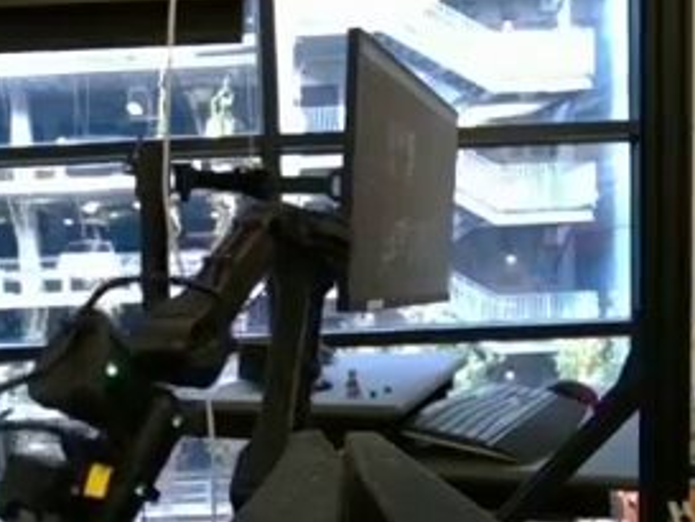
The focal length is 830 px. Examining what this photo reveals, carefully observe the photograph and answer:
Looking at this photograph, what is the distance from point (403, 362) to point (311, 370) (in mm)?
701

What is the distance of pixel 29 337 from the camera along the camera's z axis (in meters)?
3.316

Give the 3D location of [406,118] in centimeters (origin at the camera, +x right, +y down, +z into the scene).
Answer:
(8.2, -21.3, 129.8)

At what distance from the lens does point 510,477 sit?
1.081 meters

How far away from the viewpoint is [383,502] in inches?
3.18

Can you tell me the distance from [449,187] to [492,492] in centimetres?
68.3

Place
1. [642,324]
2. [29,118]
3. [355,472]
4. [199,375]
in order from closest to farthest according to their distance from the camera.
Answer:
[355,472] → [199,375] → [642,324] → [29,118]

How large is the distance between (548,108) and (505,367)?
1114 mm

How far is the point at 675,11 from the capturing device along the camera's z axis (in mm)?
790

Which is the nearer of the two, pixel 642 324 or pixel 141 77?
pixel 642 324

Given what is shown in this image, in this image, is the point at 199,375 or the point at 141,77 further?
the point at 141,77

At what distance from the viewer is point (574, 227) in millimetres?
3710

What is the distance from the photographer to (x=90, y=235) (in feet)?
10.950

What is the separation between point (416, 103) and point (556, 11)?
2557mm

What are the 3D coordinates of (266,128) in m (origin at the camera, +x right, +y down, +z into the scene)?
(-0.352, -0.545, 3.487)

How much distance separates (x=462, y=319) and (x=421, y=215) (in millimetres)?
2295

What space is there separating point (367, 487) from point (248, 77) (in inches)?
137.66

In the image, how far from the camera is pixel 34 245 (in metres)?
3.302

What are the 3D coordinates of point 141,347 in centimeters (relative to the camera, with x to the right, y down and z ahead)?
(-15.2, 6.3, 58.8)

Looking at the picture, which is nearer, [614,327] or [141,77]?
[141,77]

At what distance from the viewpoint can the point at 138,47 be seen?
3.286m

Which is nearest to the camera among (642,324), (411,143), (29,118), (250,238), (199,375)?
(199,375)

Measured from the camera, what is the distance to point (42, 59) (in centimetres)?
326.2
